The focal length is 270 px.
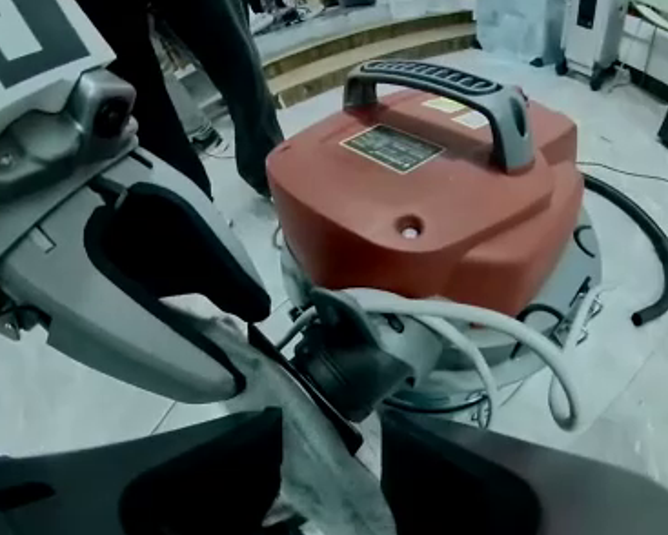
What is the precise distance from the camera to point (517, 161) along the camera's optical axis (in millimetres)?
132

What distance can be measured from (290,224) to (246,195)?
882mm

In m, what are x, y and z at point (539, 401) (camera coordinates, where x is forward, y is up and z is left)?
(0.405, -0.245, -0.382)

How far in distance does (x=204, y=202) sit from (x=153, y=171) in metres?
0.032

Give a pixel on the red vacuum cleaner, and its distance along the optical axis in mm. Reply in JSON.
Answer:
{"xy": [428, 210], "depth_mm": 133}

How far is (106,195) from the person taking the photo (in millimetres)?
102

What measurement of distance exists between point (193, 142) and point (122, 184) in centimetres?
138.0

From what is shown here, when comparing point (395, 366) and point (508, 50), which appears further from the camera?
point (508, 50)

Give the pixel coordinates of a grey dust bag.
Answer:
(328,463)

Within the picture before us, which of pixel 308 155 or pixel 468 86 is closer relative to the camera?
pixel 468 86

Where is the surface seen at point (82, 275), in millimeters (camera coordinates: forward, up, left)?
(75, -2, 86)

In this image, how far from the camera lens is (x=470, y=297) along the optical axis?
5.49 inches

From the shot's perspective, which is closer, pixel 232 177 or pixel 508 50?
pixel 232 177

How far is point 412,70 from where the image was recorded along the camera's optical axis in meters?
0.153

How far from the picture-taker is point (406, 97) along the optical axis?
22.0cm

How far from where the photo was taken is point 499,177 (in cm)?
13.9

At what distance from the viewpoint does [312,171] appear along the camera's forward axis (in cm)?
16.8

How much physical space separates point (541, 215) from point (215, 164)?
4.329 ft

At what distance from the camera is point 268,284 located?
2.347ft
